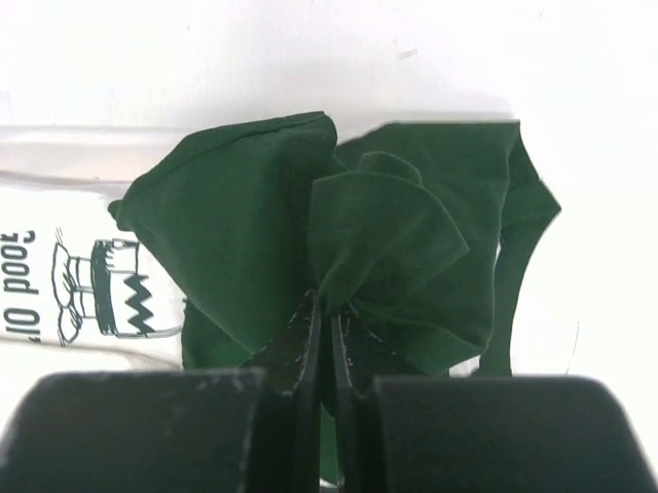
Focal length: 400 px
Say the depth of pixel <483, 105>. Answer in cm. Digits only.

30.2

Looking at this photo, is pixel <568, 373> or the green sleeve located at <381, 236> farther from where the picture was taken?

pixel <568, 373>

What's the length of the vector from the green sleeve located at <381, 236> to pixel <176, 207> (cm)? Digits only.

10.6

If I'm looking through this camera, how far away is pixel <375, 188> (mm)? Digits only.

161

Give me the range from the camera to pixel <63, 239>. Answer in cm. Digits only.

31.5

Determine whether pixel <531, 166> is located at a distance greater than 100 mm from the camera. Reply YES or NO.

YES

